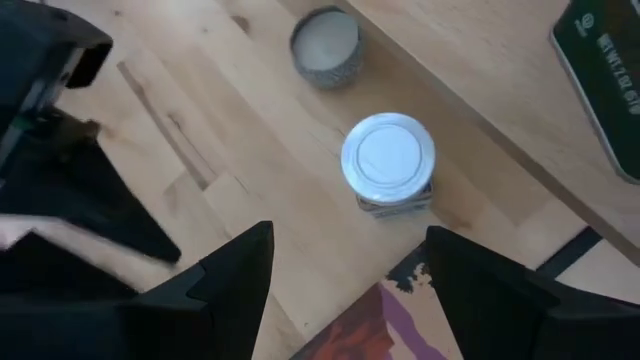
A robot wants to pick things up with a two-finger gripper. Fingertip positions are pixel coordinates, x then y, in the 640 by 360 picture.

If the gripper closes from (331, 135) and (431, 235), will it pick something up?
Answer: Yes

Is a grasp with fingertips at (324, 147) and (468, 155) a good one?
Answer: Yes

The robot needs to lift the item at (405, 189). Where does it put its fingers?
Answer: [[335, 188], [450, 151]]

